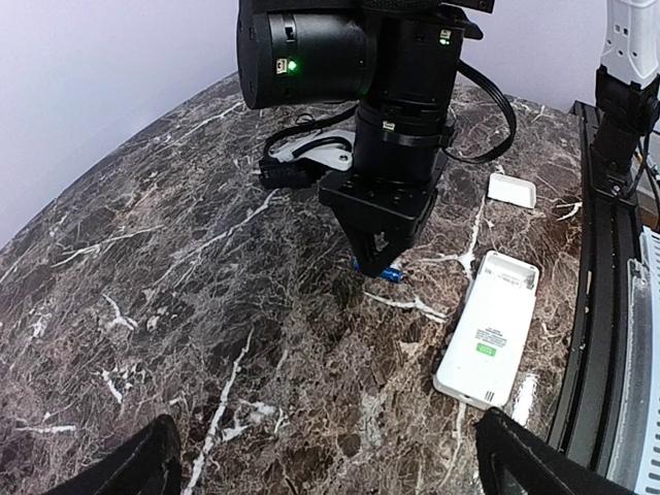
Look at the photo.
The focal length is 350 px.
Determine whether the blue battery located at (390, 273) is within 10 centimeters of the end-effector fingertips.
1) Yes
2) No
2
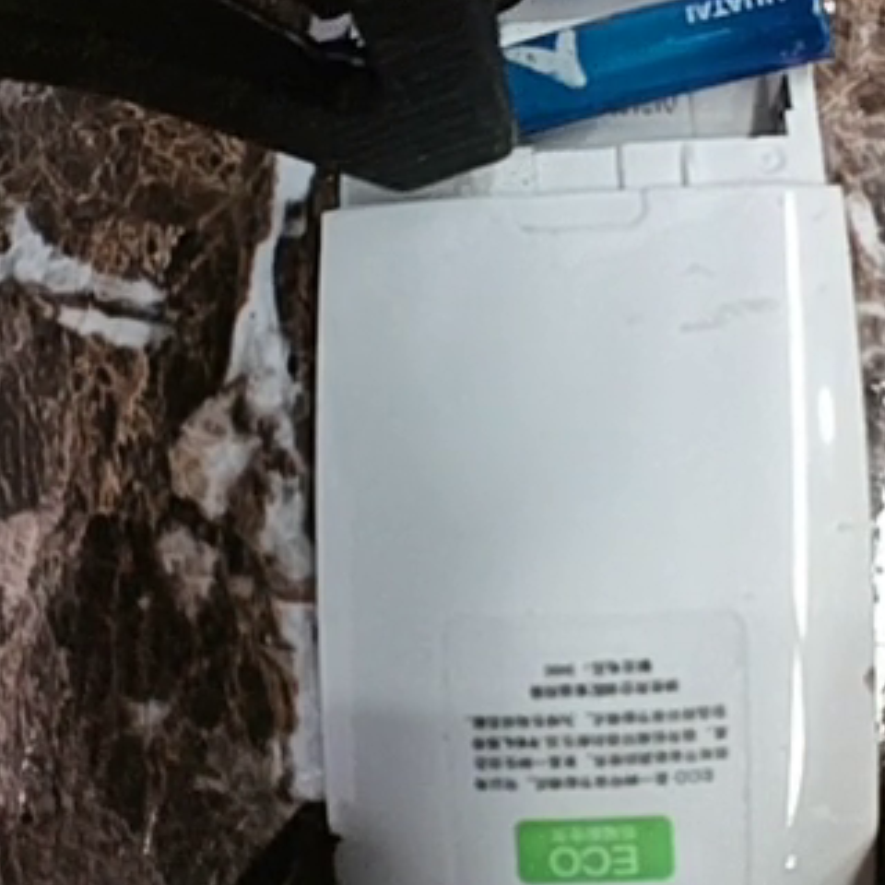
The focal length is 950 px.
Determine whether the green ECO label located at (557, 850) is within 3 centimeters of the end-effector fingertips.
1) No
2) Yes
2
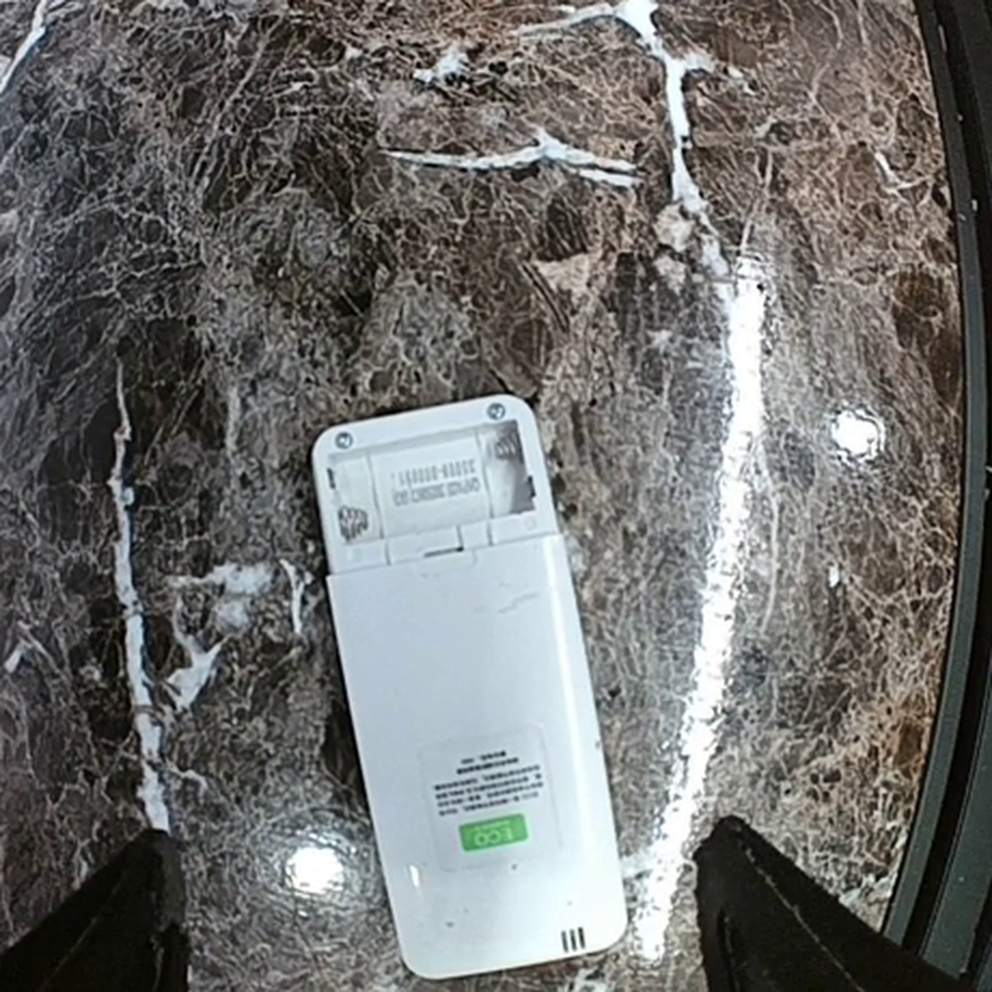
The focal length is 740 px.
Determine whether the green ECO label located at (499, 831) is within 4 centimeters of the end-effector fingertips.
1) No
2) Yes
1
